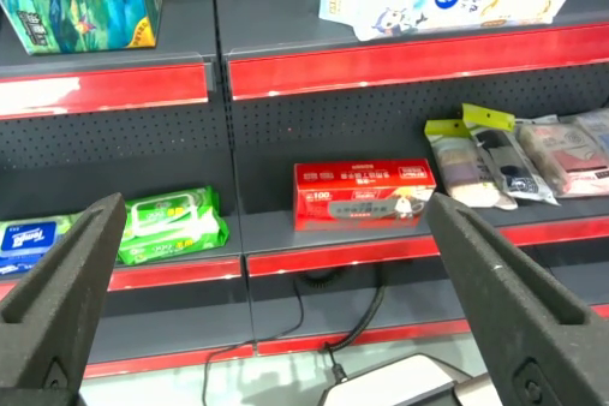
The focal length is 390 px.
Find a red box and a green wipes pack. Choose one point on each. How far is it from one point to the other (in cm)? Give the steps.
Red box: at (368, 193), depth ≈ 59.7 cm
Green wipes pack: at (175, 226), depth ≈ 60.6 cm
Offset across the image ≈ 30.0 cm
Depth offset = 60.6 - 59.7 = 0.9 cm
Distance = sqrt(offset across the image^2 + depth offset^2) = sqrt(30.0^2 + 0.9^2) = 30.0 cm
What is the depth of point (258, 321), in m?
0.90
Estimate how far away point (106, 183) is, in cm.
74.3
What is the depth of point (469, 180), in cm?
68.0
